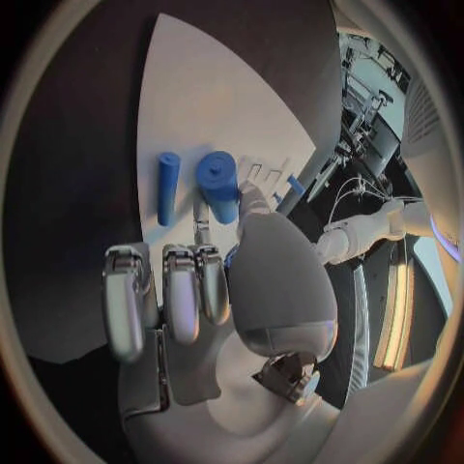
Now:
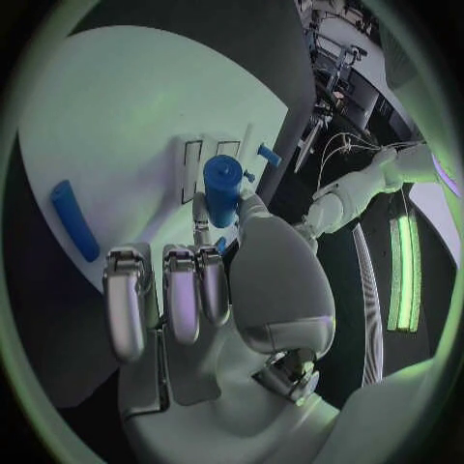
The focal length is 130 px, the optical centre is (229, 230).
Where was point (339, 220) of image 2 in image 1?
[344, 255]
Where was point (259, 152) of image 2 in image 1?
[288, 180]
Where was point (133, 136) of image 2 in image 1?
[223, 144]
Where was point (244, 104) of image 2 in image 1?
[288, 142]
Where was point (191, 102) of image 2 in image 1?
[260, 134]
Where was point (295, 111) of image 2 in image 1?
[320, 149]
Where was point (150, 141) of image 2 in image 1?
[230, 152]
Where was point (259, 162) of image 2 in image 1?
[285, 187]
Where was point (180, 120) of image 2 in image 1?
[251, 144]
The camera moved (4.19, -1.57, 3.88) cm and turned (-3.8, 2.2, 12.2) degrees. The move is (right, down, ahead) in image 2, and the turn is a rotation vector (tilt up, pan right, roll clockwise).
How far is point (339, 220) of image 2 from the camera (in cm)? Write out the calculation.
Same point in image 1: (344, 255)
Lens distortion: too large to triangulate
Depth ≈ 29.2 cm
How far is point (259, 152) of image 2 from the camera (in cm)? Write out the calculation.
Same point in image 1: (288, 180)
Lens distortion: too large to triangulate
Depth ≈ 21.9 cm
